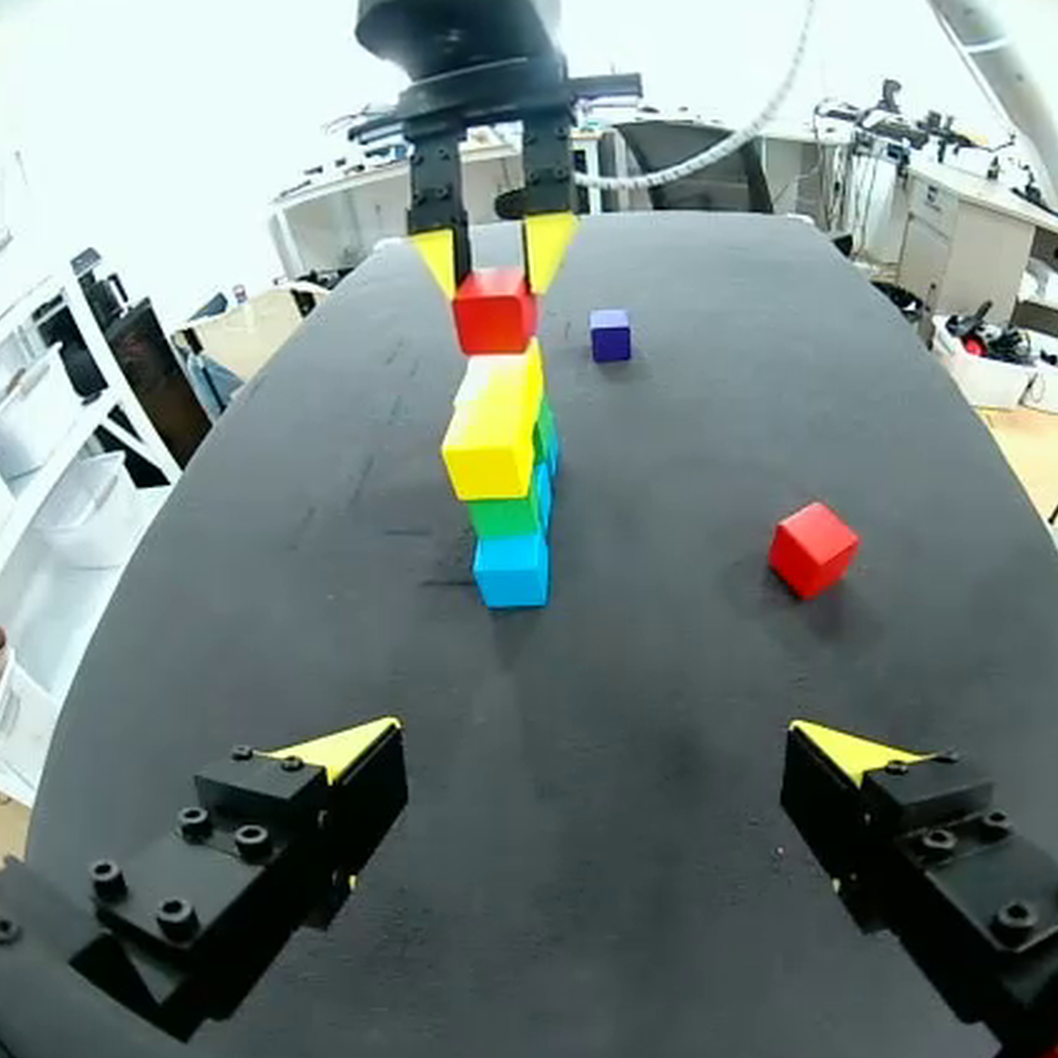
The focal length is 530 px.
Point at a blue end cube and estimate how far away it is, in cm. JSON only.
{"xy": [508, 564], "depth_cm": 23.7}
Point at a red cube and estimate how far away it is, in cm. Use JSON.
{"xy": [814, 544], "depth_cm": 23.2}
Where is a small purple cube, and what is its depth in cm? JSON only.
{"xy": [609, 323], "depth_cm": 38.0}
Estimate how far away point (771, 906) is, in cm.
15.7
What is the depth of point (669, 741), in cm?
20.9
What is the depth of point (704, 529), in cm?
28.2
